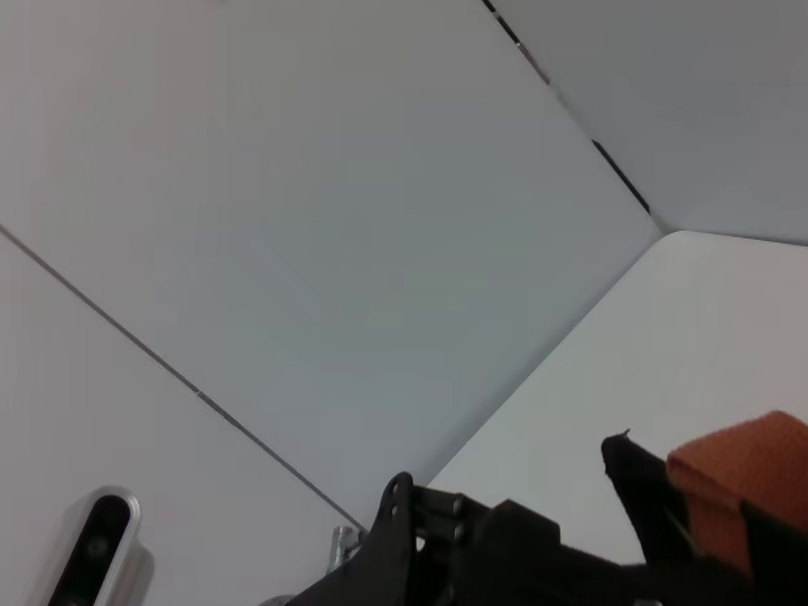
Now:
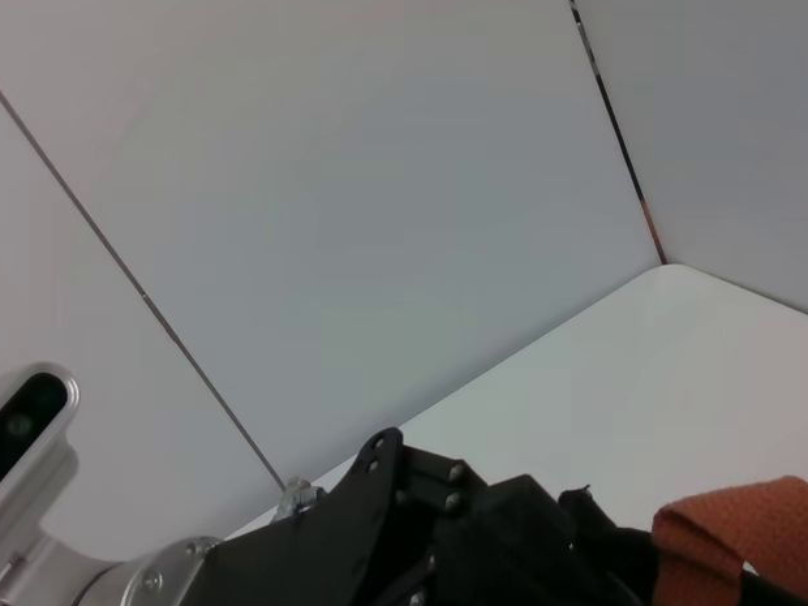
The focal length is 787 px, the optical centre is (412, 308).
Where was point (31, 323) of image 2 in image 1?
[107, 444]
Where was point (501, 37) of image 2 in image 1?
[450, 76]
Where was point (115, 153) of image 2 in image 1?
[140, 275]
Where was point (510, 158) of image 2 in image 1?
[491, 179]
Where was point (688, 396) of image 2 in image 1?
[711, 353]
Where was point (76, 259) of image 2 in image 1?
[131, 377]
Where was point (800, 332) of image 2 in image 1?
[800, 266]
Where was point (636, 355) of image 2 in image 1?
[657, 327]
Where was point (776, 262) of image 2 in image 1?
[760, 206]
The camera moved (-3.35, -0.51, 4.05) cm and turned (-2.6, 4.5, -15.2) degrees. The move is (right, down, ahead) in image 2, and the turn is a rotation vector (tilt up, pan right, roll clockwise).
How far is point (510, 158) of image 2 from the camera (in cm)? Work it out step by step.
In image 1: (491, 179)
Lens distortion: small
Without the rotation = (491, 179) rotated by (2.6, -4.5, 15.2) degrees = (466, 161)
Shift in x = 466 - 510 = -44 px
Pixels from centre = 466 - 412 = 54 px
Depth = (focal length * move right - pixels from centre * move ahead) / shift = (787 * (-3.35) - 54 * 4.05) / (-44) = (-2636.45 - 218.7) / (-44) = -2855.15 / (-44) = 64.9 cm
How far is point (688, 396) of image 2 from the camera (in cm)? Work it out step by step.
In image 1: (711, 353)
Lens distortion: small
Without the rotation = (711, 353) rotated by (2.6, -4.5, 15.2) degrees = (625, 384)
Shift in x = 625 - 688 = -63 px
Pixels from centre = 625 - 412 = 213 px
Depth = (focal length * move right - pixels from centre * move ahead) / shift = (787 * (-3.35) - 213 * 4.05) / (-63) = (-2636.45 - 862.65) / (-63) = -3499.1 / (-63) = 55.5 cm
